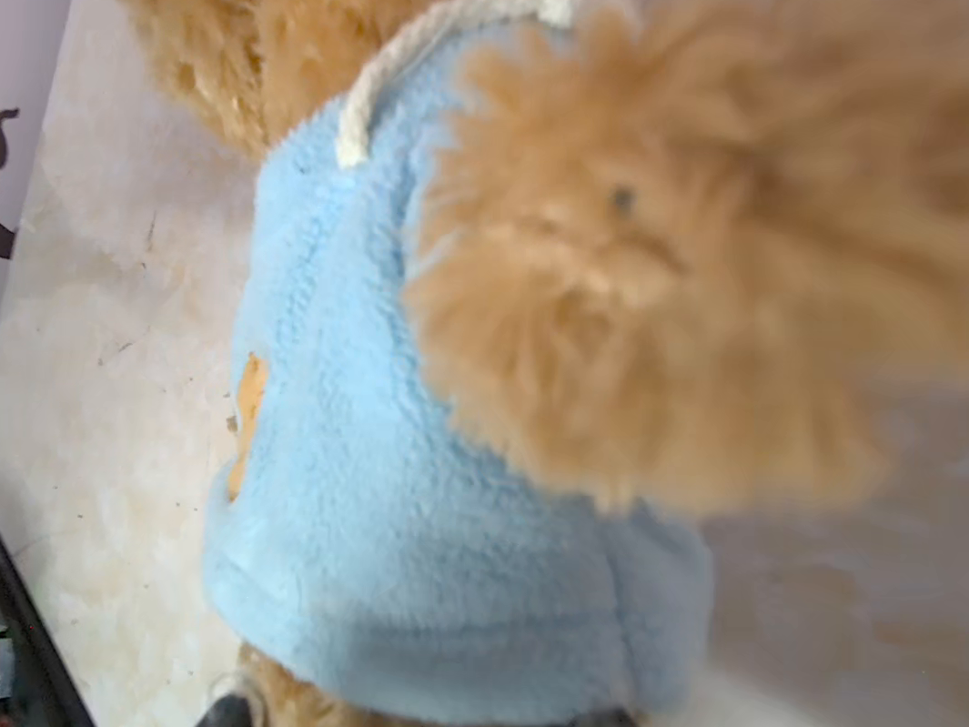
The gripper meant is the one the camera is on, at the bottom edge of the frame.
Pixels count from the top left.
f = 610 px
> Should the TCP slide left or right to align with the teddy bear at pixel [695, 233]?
Right.
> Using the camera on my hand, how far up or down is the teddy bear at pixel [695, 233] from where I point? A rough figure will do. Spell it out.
Up seventy-three millimetres.
